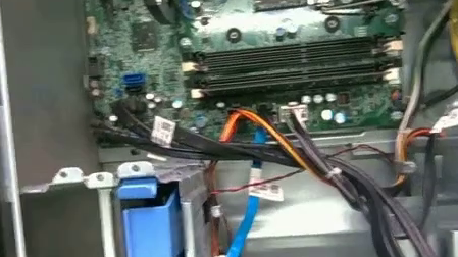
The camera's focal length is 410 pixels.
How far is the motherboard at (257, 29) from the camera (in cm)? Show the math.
Real size ≈ 24.5 cm
Edge pixels: (87, 29), (402, 29)
Size in pixels = 402 - 87 = 315 px
Distance from the camera = focal length × real size / size in pixels = 410 × 24.5 / 315 = 31.9 cm
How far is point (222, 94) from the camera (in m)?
0.311
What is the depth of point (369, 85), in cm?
30.7
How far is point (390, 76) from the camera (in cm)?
28.5
